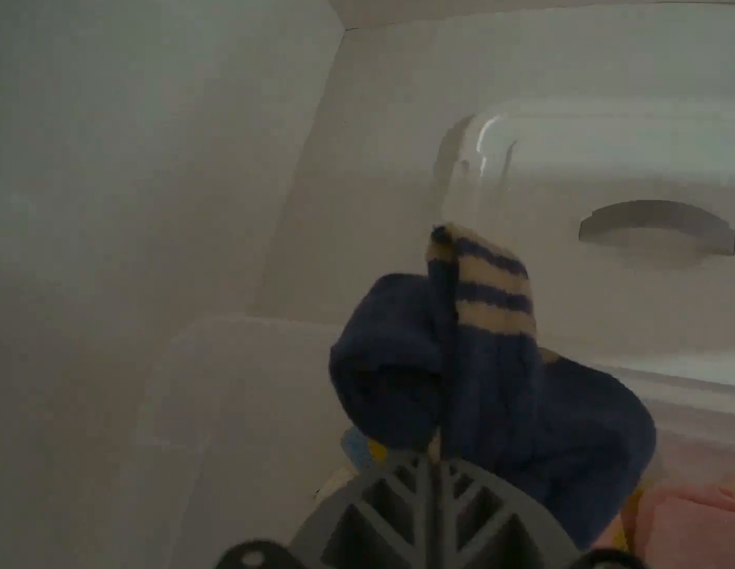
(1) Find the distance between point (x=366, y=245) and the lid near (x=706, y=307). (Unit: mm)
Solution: 333
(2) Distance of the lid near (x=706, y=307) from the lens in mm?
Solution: 368
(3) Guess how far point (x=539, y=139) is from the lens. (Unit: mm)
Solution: 496
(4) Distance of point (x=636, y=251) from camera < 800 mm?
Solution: yes
